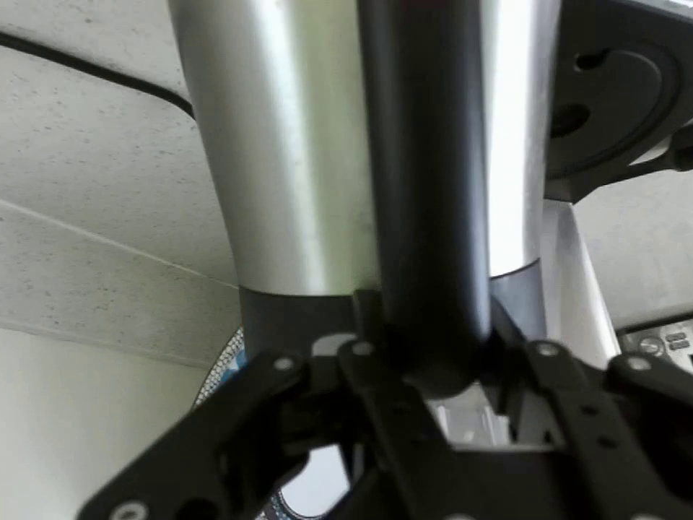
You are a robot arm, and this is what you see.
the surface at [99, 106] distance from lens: 0.35 meters
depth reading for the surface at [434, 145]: 0.12 meters
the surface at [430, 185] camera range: 0.12 meters
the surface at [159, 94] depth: 0.34 meters
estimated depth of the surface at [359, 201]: 0.16 meters
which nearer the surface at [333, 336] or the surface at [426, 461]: the surface at [426, 461]
